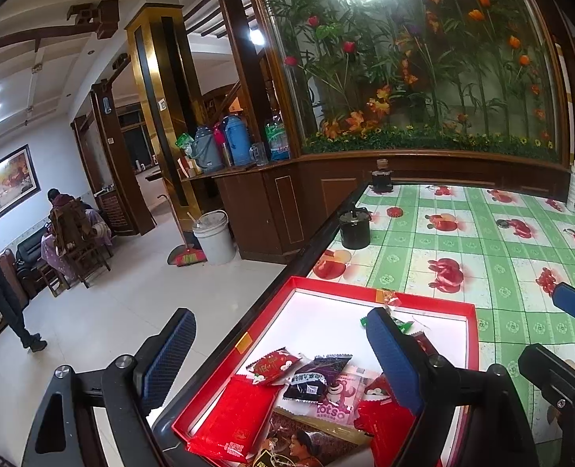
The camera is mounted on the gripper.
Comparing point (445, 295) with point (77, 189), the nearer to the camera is point (445, 295).
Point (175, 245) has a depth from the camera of 2.57 m.
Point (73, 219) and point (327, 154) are 2.70 m apart.
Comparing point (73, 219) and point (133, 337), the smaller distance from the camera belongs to point (133, 337).
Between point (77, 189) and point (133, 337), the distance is 3.88 m.
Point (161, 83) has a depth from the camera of 1.56 m.
